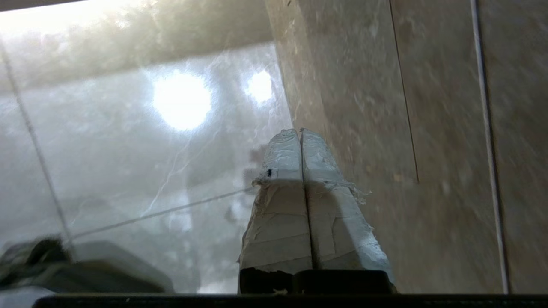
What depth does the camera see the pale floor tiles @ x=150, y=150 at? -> About 0.654 m
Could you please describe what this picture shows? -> The picture shows a gripper with worn, pale wrapping on its fingers, in front of a glossy pale tiled surface with bright reflections on the left and a brown stone-like surface on the right.
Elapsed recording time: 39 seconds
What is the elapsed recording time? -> 39 seconds
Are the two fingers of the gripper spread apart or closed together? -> Closed together
